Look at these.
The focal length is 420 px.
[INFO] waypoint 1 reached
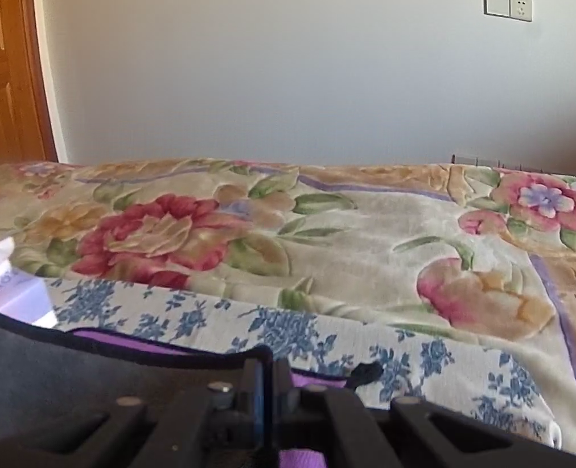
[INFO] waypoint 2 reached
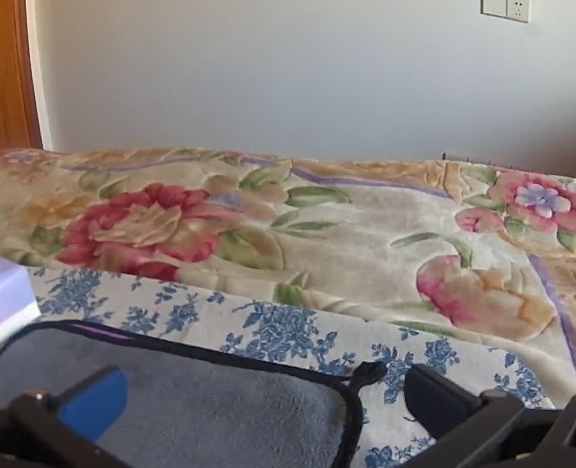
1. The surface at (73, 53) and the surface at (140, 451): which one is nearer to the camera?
the surface at (140, 451)
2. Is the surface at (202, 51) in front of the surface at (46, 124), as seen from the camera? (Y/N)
Y
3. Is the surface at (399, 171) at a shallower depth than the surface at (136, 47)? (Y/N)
Y
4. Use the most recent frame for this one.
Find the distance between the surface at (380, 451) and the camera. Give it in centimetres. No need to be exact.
~24cm
